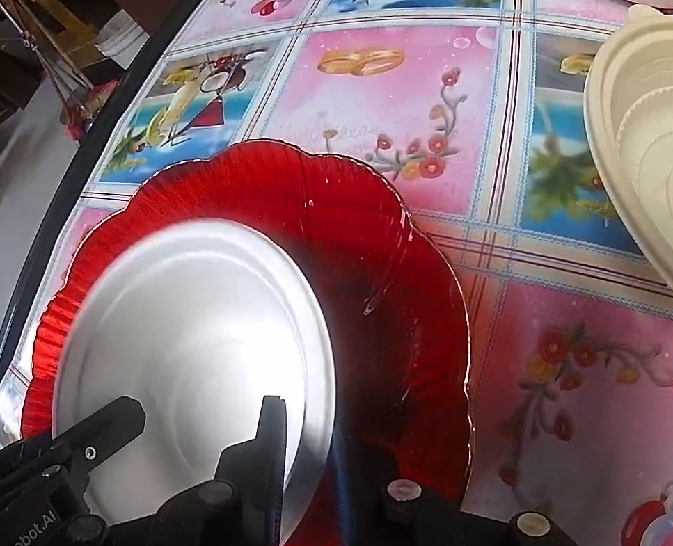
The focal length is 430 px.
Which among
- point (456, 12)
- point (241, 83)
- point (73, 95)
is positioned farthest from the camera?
point (73, 95)

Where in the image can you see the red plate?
[397, 320]

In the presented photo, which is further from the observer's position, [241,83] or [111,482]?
[241,83]

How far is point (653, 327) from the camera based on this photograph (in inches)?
5.06

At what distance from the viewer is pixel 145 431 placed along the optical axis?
0.162 meters

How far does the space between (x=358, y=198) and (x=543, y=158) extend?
0.092m

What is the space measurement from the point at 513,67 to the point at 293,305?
6.81 inches

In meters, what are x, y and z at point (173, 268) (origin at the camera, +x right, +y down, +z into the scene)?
(-0.063, -0.002, 0.157)

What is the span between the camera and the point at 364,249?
0.143 meters

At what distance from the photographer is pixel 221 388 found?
165 mm

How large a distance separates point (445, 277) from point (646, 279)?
0.305ft

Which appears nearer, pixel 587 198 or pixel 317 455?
pixel 317 455

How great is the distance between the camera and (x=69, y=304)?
18.3 centimetres

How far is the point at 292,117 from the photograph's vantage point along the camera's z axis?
23.3 centimetres

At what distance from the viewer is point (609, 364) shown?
0.131 meters

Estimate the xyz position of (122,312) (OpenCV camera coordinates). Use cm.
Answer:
(-8.9, 1.6, 16.3)

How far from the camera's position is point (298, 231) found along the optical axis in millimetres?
161

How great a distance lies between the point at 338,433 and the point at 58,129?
9.199ft
